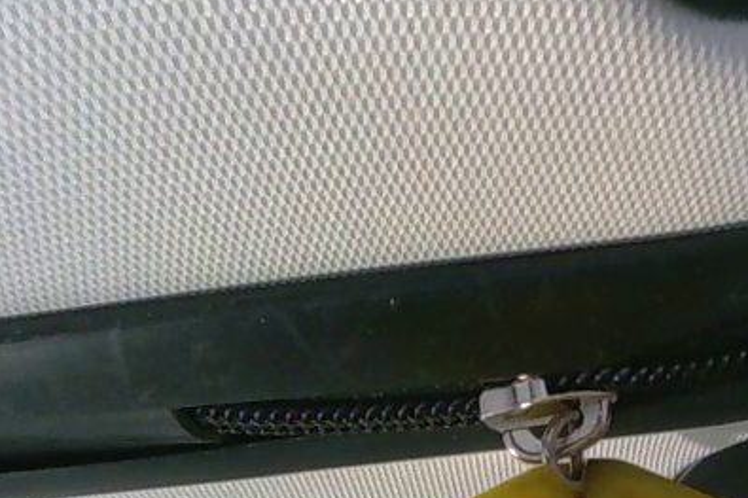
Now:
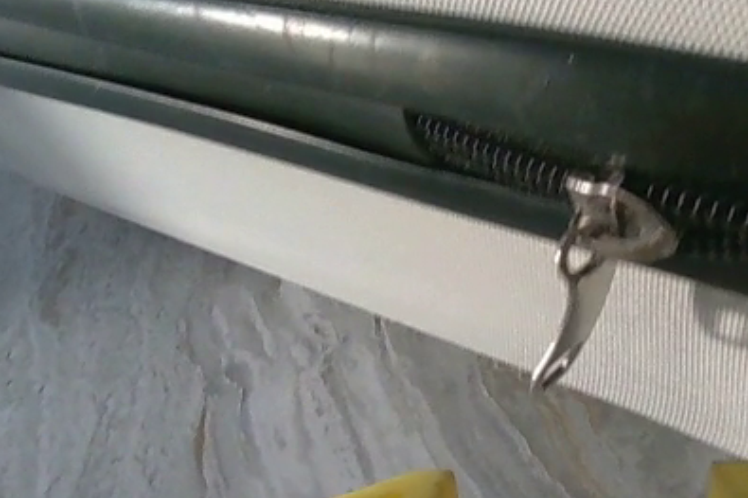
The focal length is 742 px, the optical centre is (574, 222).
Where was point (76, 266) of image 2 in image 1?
out of view
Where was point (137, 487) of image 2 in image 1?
out of view
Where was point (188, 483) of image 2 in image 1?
out of view
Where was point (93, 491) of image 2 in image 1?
out of view
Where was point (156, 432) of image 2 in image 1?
out of view
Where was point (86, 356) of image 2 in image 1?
out of view
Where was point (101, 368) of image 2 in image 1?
out of view
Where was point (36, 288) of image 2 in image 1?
out of view
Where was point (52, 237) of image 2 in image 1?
out of view
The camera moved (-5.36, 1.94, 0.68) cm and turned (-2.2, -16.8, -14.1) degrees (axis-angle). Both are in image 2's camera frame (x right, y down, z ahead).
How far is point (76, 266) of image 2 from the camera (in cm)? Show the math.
Match in image 1: out of view, so can't triangulate
Estimated depth ≈ 25.9 cm
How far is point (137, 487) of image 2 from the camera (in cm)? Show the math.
Match in image 1: out of view, so can't triangulate
Estimated depth ≈ 19.7 cm
